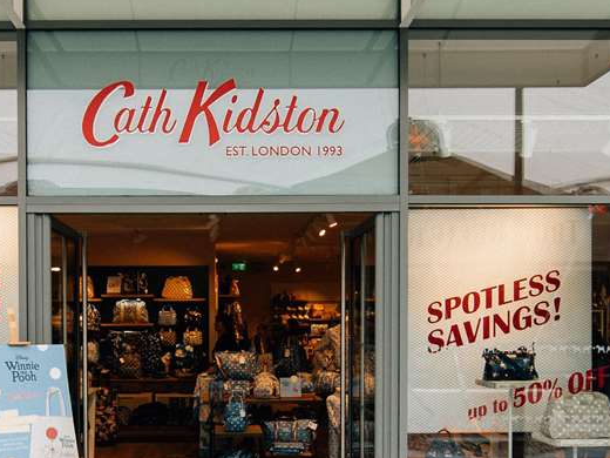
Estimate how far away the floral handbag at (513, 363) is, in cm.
610.2
